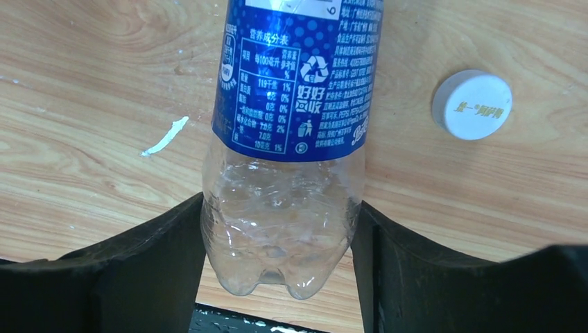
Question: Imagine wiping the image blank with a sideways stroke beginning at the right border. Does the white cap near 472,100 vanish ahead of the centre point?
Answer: Yes.

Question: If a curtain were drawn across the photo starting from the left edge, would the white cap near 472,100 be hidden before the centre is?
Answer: No.

